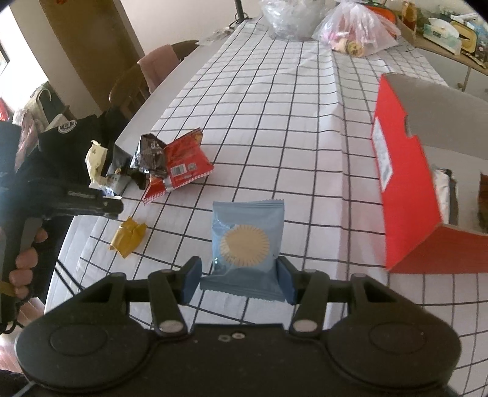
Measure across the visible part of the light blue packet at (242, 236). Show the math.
Actual size ~ 6.1 cm
Edges: (242, 202), (242, 295)
Size in the image = 295 - 202 = 93 px
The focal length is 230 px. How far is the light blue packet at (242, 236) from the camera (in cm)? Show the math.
Distance from the camera = focal length * actual size / size in the image = 230 * 6.1 / 93 = 15.1 cm
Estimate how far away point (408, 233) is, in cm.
14.7
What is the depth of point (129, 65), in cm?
198.3
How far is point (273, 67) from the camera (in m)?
0.444
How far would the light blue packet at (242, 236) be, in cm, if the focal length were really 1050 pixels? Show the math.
Distance from the camera = focal length * actual size / size in the image = 1050 * 6.1 / 93 = 68.9 cm
